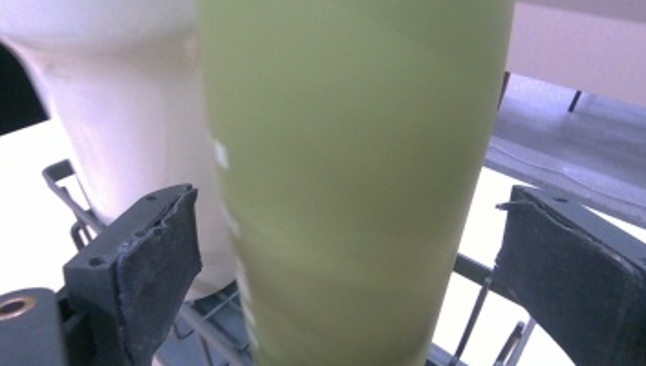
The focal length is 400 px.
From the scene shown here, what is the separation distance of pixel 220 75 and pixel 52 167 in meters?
0.181

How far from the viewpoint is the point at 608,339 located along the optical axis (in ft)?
0.233

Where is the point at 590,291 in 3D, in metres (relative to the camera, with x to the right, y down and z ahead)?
(0.049, 0.020, 0.074)

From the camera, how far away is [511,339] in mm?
144

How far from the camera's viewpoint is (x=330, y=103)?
0.068 metres

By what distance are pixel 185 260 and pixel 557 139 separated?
6.440ft

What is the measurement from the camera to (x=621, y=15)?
1.209m

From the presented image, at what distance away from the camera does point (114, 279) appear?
63 mm

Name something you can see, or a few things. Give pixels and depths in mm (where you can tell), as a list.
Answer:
- white tumbler (121, 96): 136 mm
- wire rack (216, 343)
- blurred bottle (355, 169): 74 mm

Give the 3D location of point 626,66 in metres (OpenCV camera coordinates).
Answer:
(0.960, -0.368, 1.270)

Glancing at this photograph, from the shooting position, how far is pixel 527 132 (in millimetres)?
1796

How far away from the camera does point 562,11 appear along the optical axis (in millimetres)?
1286

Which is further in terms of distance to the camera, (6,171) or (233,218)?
(6,171)

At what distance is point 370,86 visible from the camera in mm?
66

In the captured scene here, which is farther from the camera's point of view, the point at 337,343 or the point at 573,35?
the point at 573,35

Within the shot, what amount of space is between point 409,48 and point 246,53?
0.093ft

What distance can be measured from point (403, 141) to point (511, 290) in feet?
0.170

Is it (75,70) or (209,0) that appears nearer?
(209,0)
